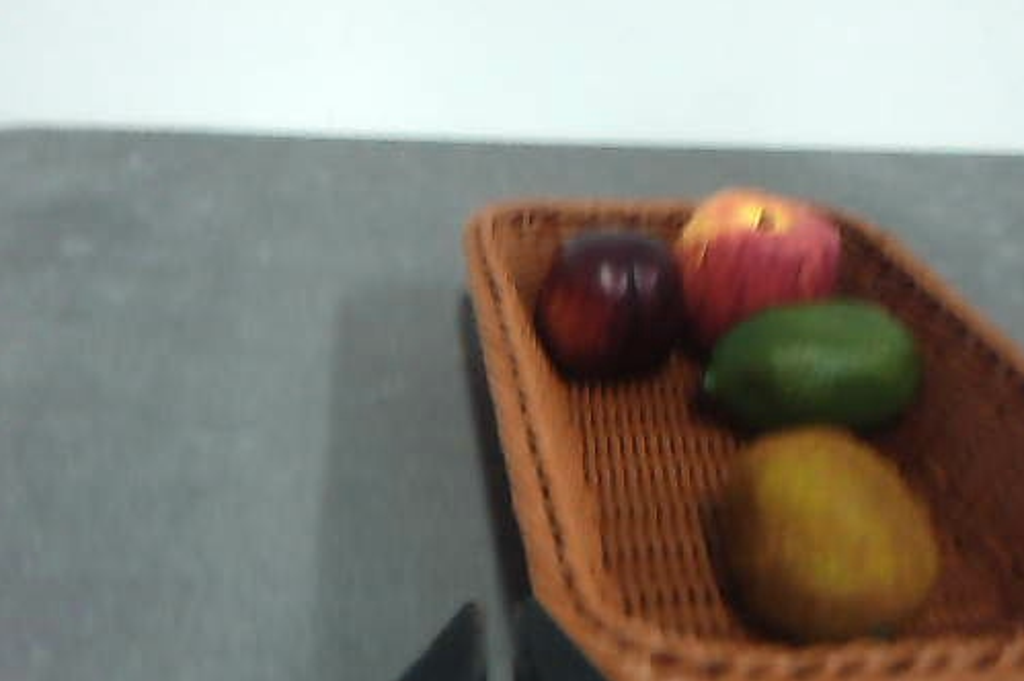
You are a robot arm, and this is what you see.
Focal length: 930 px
From the lens, the wicker basket at x=540, y=450 is about 10.6 inches away.
Of the yellowish fruit at x=828, y=536 and the green fruit at x=815, y=362, nearest the camera position is the yellowish fruit.
A gripper closing on the dark purple fruit at x=610, y=300 needs an opening of about 2.5 inches.
The dark purple fruit at x=610, y=300 lies at roughly 14.7 inches from the camera.
